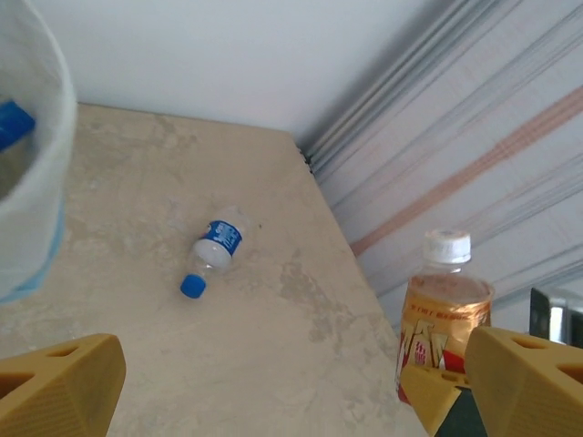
Should the robot move its gripper left or right to get away from the bottle at (213, 250)?
right
With a forward move of 10 inches, do the fingertips end up beyond where they'd be level with the blue label at (221, 232)? Yes or no?
no
Which lateral direction should the end effector move to get clear of the blue label at (221, 232)?
right
If the gripper travels 22 inches the way it's pointing, do its fingertips pass the point level with the bottle at (213, 250)? Yes or no?
yes
